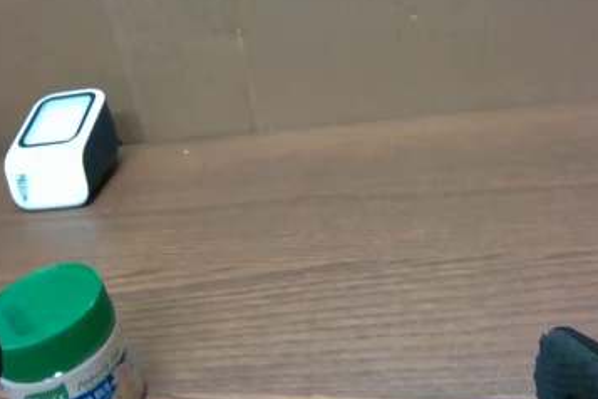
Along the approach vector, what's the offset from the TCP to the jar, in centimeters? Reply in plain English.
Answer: 12.9 cm or so.
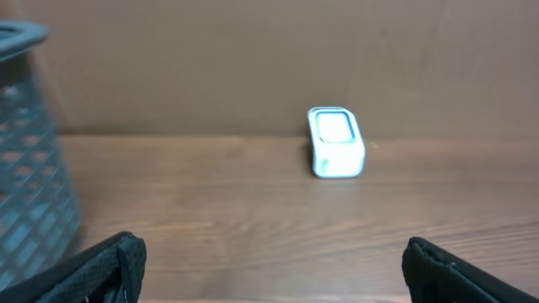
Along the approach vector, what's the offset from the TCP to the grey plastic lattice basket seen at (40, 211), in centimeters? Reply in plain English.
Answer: 16.1 cm or so.
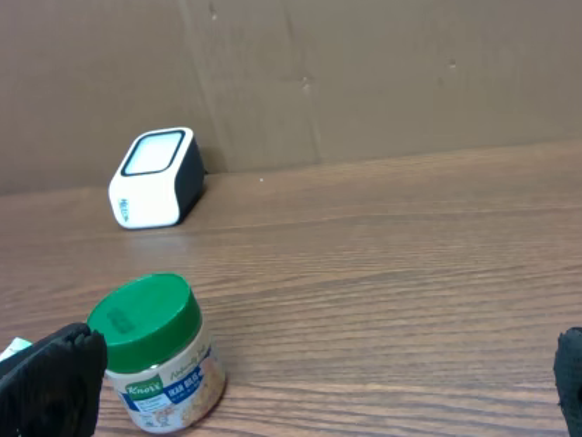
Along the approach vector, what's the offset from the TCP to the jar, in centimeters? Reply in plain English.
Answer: 12.9 cm or so.
